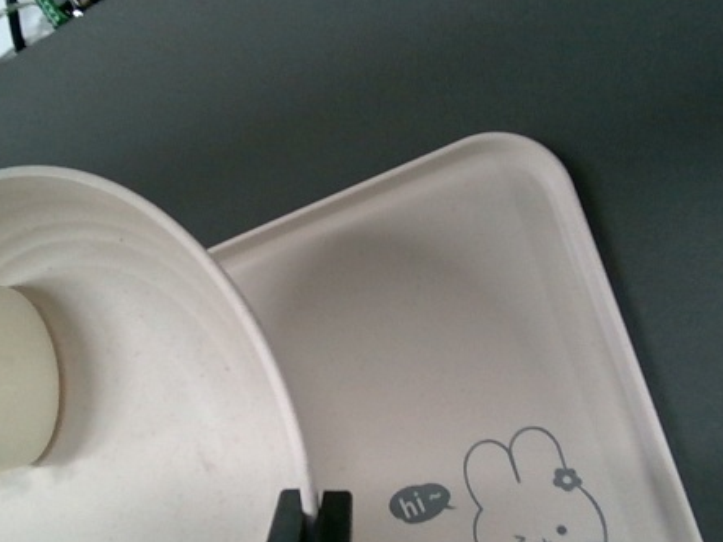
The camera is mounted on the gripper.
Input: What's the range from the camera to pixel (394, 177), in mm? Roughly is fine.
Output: 281
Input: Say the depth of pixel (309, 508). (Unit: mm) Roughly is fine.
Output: 145
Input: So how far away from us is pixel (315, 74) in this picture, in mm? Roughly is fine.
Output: 307
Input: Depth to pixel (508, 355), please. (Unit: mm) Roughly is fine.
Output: 262
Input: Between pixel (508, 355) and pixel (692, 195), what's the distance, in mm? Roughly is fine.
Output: 94
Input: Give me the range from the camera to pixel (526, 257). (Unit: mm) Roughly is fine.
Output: 262
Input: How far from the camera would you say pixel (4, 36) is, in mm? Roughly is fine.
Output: 413
